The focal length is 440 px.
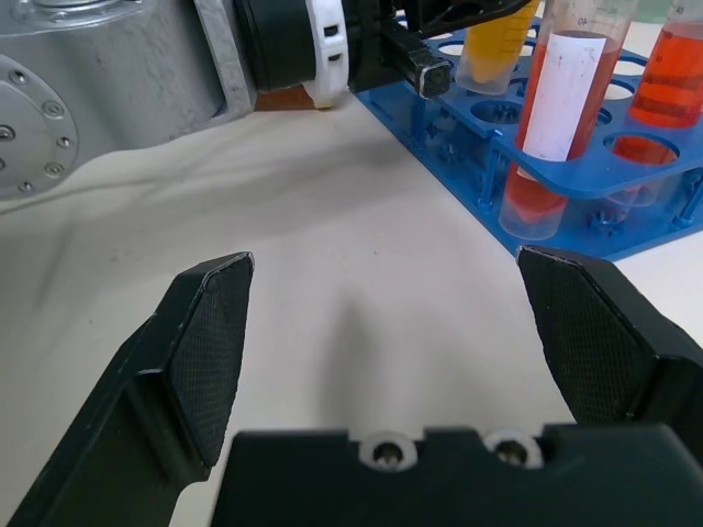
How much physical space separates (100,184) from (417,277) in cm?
19.7

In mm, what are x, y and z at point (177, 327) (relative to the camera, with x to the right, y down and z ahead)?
(-26, 10, 67)

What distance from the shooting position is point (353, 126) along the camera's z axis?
294 millimetres

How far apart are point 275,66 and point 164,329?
11.5 centimetres

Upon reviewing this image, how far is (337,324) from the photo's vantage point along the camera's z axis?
0.170 metres

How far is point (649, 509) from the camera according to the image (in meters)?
0.042

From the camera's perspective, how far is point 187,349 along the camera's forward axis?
0.219 ft

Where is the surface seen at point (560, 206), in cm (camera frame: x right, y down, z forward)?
(9.2, -2.4, 18.5)

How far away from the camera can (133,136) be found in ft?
0.488

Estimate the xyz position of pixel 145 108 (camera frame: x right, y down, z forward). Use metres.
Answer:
(-0.066, -0.051, 0.142)

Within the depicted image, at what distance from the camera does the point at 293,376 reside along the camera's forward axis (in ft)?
0.502

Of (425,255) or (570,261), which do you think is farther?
(425,255)

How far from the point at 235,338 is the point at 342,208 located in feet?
0.481

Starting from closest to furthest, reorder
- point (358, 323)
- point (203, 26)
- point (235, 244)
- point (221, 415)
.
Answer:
point (221, 415) → point (203, 26) → point (358, 323) → point (235, 244)

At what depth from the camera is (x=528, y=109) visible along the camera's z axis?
0.554 ft

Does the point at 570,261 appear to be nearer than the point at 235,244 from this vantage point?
Yes

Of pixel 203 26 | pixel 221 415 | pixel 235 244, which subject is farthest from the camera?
pixel 235 244

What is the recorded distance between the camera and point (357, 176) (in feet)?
0.820

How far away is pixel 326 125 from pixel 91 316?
19.0 cm

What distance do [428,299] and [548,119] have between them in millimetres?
82

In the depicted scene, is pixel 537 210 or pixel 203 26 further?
pixel 537 210

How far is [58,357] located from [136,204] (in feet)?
0.332

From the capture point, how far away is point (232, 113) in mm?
159
